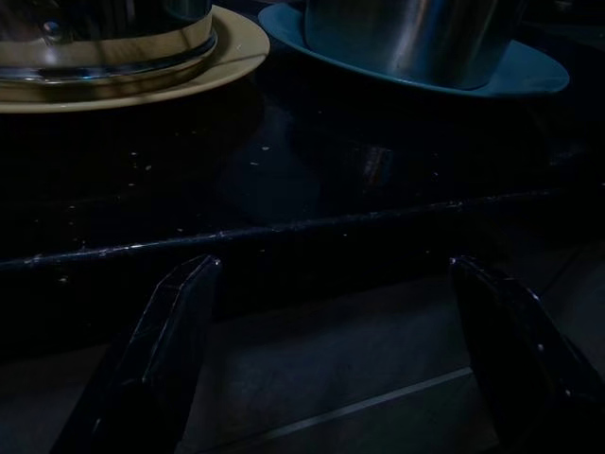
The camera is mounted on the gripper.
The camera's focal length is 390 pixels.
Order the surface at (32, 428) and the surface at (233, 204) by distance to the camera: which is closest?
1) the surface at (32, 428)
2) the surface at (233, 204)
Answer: 2)
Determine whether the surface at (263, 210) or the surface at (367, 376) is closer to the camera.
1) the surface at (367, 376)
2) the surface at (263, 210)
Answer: 2)
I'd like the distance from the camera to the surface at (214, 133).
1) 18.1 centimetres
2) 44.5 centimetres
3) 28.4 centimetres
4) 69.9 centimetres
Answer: 1)
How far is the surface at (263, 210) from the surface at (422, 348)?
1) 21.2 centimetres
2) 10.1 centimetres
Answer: 1)
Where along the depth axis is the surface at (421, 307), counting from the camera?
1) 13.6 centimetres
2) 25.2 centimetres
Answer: 2)
